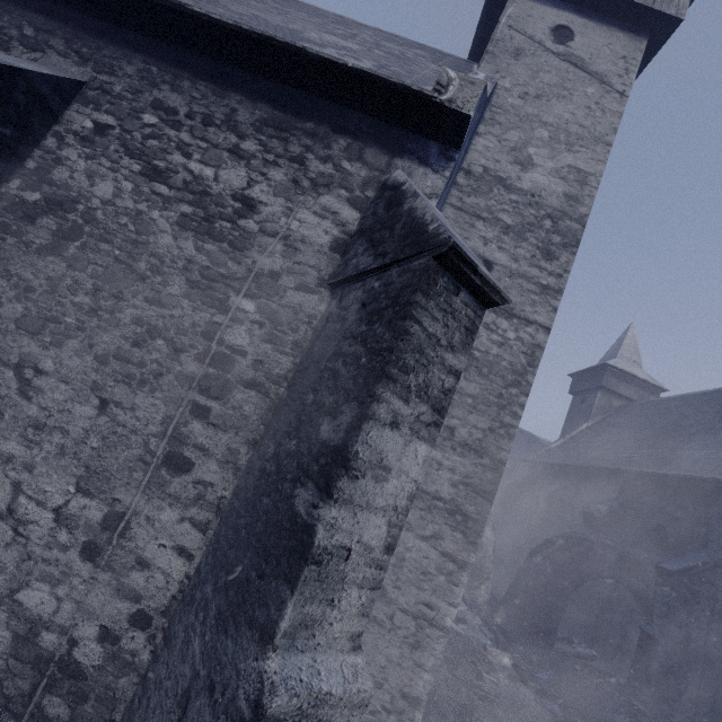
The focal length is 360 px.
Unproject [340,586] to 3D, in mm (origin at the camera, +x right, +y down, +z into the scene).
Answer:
(-118, 1274, 2043)

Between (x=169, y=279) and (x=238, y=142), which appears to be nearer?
(x=169, y=279)

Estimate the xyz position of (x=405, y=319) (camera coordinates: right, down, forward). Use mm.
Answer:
(274, -253, 2221)

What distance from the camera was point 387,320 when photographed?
239 centimetres

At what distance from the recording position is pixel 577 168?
688 cm

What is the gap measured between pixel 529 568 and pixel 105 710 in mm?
12566

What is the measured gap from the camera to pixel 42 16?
4410 millimetres

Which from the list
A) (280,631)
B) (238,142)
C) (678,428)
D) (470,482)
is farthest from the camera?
(678,428)

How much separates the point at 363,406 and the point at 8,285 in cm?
395

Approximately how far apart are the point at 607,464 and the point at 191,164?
65.4ft

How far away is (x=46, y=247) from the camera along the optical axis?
3709 millimetres

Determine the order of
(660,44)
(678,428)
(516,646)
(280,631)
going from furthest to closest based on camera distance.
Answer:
(678,428) → (516,646) → (660,44) → (280,631)

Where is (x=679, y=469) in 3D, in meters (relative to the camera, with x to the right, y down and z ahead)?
(11.60, 3.96, 13.14)

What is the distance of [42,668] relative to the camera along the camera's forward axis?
288 centimetres

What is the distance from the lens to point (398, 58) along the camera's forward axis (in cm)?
694

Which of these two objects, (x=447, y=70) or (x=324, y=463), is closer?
(x=324, y=463)

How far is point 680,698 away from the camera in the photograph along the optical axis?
32.4 feet

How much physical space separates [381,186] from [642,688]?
574 inches

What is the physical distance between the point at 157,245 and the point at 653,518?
17.8 m

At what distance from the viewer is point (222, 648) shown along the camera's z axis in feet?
7.21

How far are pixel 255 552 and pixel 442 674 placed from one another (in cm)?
700

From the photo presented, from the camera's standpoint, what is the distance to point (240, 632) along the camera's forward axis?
6.99 ft

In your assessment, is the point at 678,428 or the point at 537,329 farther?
the point at 678,428
